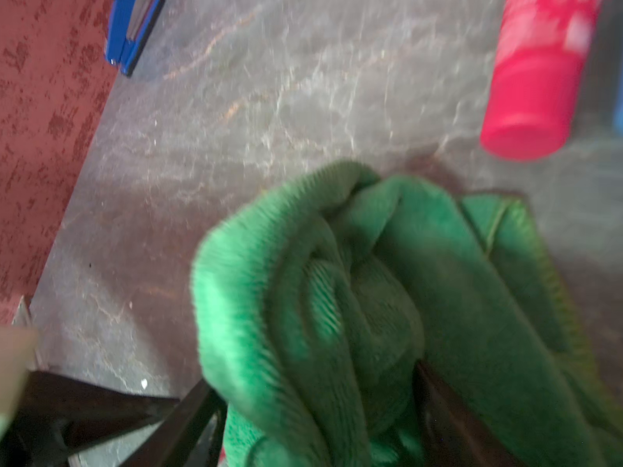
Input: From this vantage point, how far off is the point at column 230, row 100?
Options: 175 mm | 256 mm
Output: 256 mm
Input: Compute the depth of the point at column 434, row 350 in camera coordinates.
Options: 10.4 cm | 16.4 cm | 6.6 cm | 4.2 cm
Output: 10.4 cm
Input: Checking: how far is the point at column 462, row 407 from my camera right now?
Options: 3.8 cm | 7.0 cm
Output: 7.0 cm
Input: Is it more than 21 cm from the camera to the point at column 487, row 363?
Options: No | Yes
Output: No
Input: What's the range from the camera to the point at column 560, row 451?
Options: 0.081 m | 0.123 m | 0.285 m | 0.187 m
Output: 0.081 m
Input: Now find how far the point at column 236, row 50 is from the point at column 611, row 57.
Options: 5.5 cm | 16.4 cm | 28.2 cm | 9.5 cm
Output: 28.2 cm
